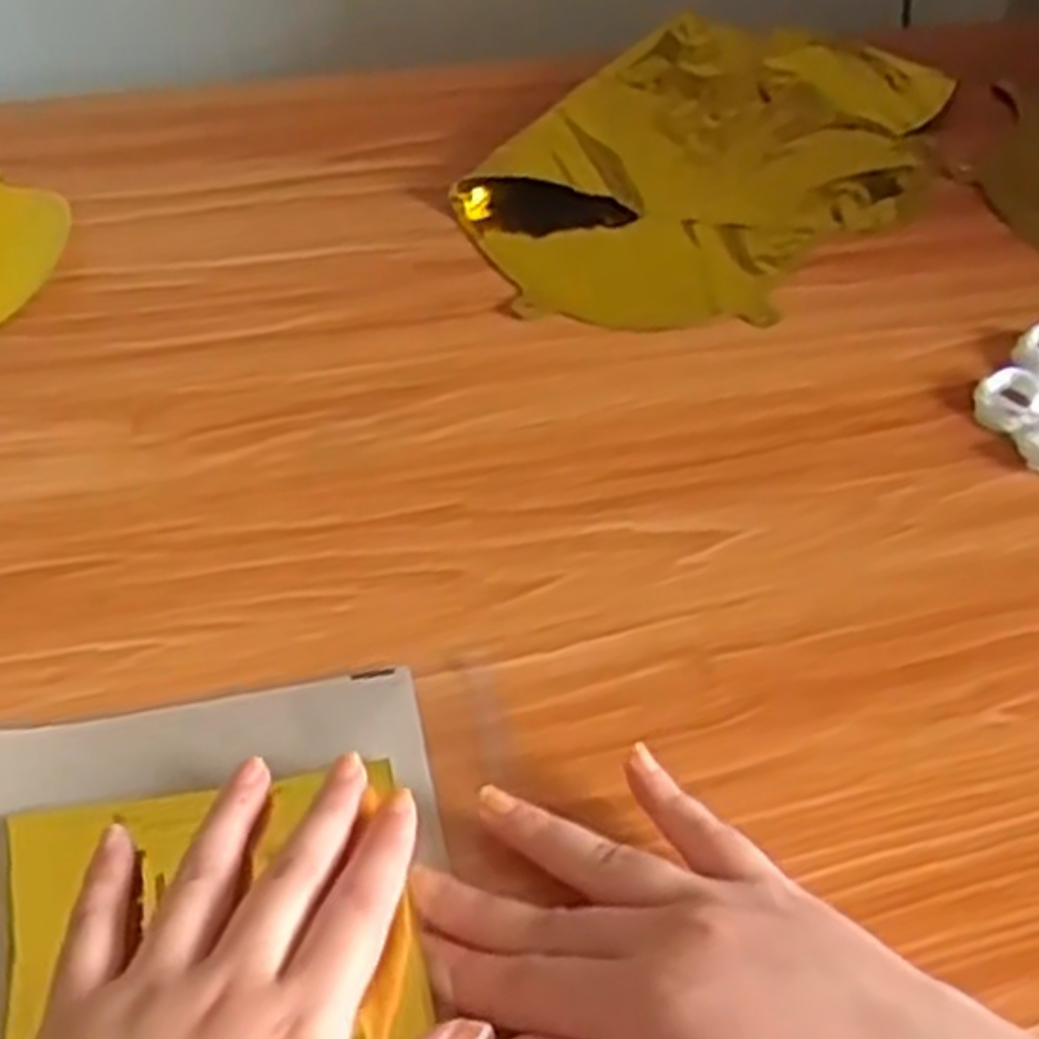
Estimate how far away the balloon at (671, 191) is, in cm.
64.9
